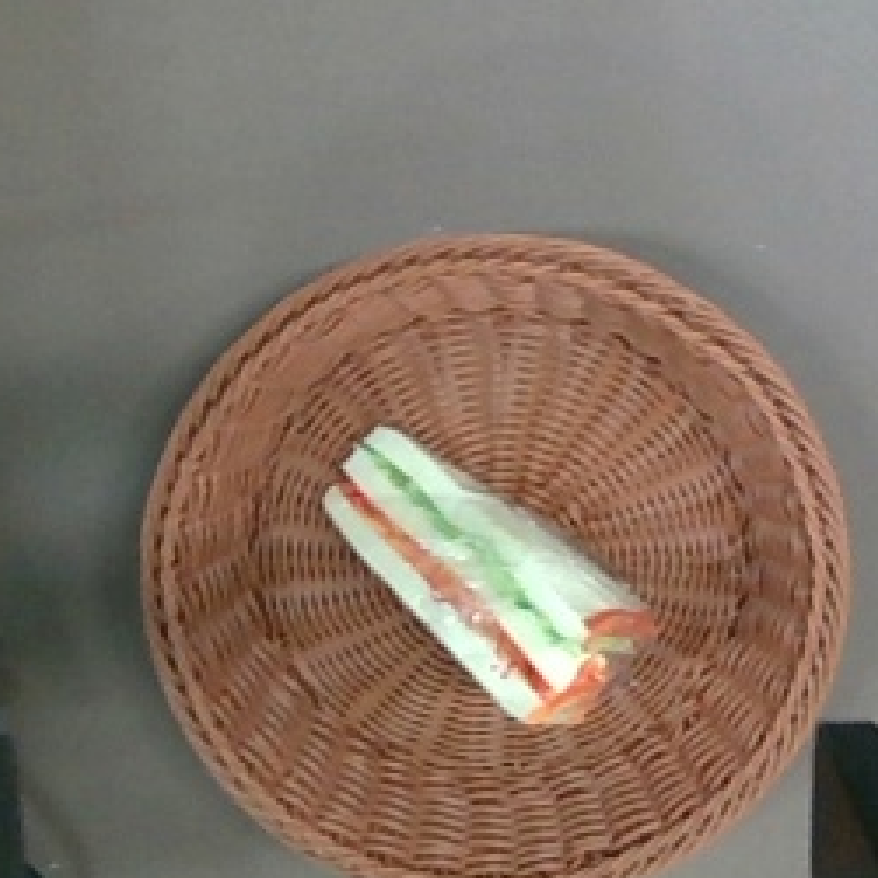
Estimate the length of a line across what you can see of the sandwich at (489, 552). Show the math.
True size ≈ 6.0 cm
Edge pixels: (428, 627), (524, 511)
Apparent size = √((524 - 428)² + (627 - 511)²) = 151 px
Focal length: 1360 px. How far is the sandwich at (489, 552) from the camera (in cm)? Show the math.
Depth = focal length × true size / apparent size = 1360 × 6.0 / 151 = 54.0 cm
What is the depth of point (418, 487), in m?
0.557
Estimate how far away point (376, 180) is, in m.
0.594
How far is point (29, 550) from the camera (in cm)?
61.5
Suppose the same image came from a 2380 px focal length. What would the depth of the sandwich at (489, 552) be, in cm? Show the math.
Depth = focal length × true size / apparent size = 2380 × 6.0 / 151 = 94.6 cm
